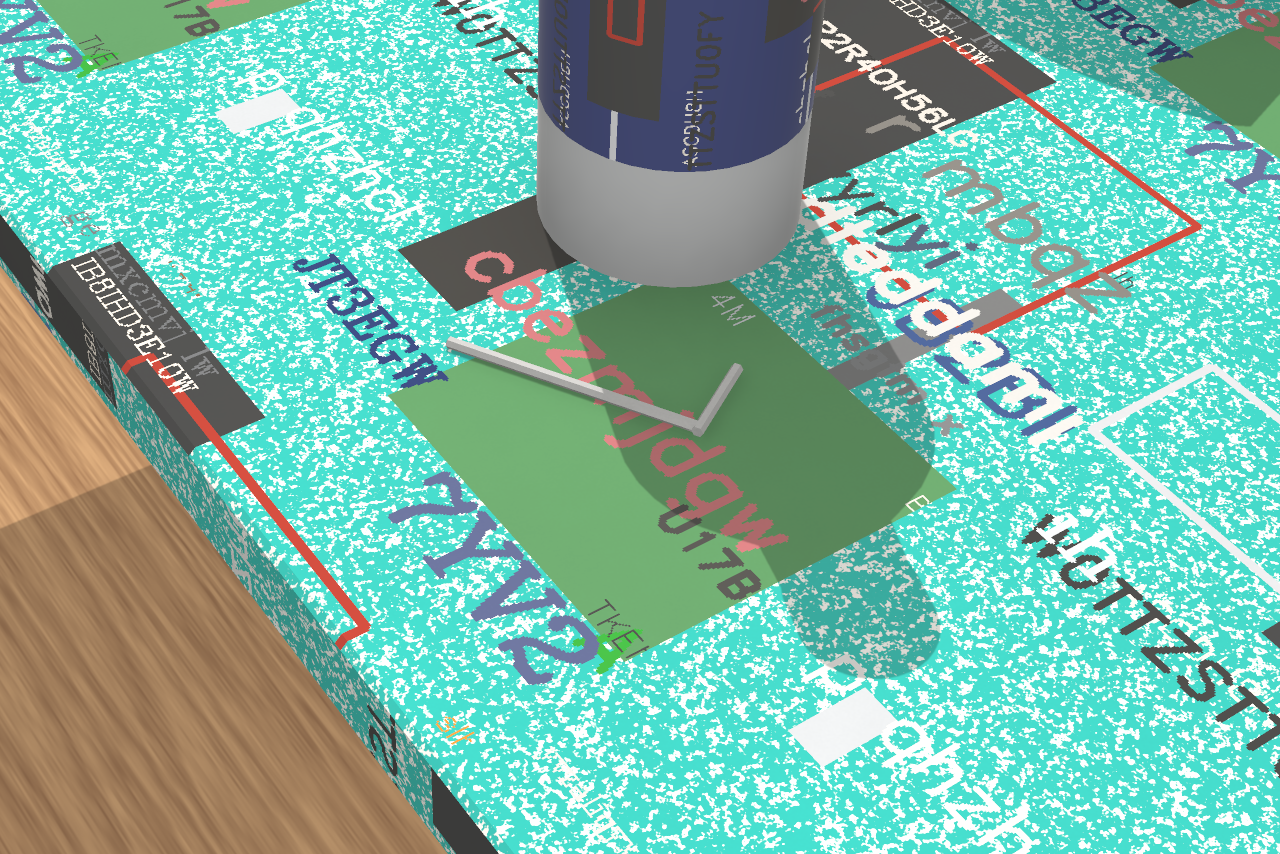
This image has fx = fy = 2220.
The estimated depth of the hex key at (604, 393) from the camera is 22.7 in.
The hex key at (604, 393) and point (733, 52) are 3.7 in apart.
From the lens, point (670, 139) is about 22.7 in away.
